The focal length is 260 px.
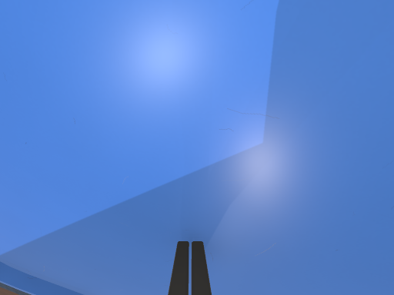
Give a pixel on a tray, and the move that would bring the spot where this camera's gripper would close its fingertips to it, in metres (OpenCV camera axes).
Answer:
(197, 145), offset (0.003, -0.040, -0.029)

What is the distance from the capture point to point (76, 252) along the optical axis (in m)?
0.131

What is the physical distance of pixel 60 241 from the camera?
4.98 inches

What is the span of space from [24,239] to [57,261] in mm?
22

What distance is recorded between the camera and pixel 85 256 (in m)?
0.131

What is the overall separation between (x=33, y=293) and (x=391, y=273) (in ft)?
0.657

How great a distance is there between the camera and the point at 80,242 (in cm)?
12.1

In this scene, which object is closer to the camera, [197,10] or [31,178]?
[197,10]

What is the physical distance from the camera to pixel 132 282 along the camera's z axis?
139 millimetres

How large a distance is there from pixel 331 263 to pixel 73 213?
9.8cm

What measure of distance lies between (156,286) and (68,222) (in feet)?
0.190

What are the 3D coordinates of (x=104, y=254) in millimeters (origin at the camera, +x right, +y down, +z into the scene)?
(-45, 52, 124)

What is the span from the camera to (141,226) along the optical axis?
9.8 centimetres

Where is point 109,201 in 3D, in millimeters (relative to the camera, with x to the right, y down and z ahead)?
(-32, 20, 92)

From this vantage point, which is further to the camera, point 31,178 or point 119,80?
point 31,178

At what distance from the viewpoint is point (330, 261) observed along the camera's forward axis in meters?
0.082

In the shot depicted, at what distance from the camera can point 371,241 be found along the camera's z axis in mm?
72
